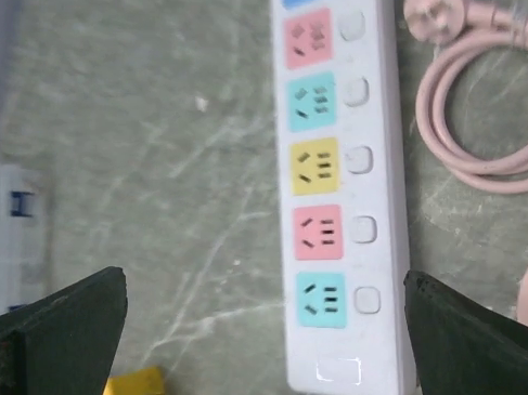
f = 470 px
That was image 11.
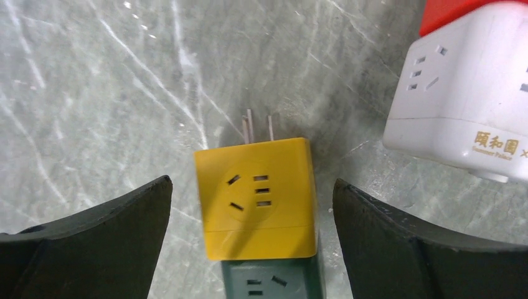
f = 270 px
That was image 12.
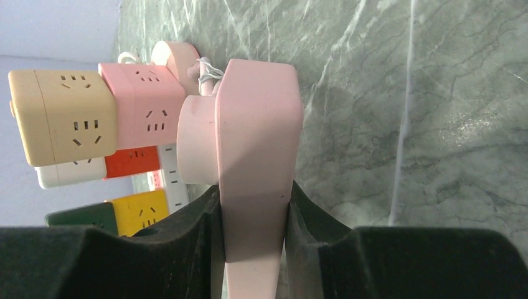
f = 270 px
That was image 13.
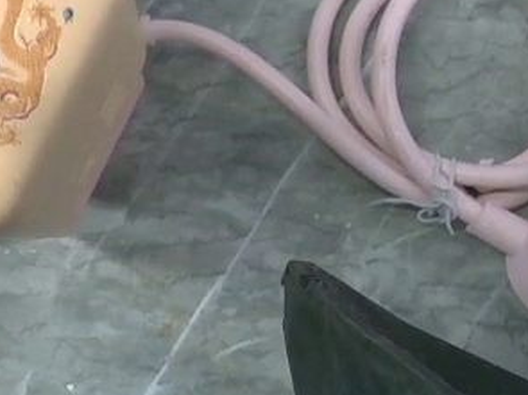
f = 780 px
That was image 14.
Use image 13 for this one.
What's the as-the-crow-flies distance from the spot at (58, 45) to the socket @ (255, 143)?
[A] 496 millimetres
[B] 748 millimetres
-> [B]
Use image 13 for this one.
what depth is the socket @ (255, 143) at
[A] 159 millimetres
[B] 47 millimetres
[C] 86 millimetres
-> [C]
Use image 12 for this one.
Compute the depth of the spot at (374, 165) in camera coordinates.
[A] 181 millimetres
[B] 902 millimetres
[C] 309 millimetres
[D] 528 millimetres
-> [A]
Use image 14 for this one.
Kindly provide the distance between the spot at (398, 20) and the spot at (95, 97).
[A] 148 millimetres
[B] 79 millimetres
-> [A]
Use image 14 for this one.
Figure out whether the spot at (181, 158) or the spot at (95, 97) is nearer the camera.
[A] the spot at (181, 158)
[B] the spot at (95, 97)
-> [B]
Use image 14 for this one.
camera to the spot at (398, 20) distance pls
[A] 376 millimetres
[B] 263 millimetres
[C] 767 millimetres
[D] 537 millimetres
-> [B]
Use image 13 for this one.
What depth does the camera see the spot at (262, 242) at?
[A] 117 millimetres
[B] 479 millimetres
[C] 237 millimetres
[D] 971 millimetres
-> [A]
